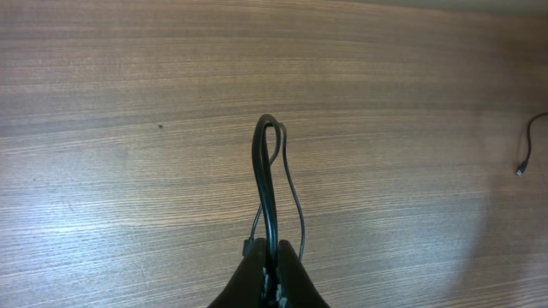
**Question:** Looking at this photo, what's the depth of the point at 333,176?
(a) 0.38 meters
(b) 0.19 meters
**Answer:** (a)

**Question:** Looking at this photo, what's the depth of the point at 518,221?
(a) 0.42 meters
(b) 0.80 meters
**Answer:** (a)

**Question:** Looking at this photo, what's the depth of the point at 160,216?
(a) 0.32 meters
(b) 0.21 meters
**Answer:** (a)

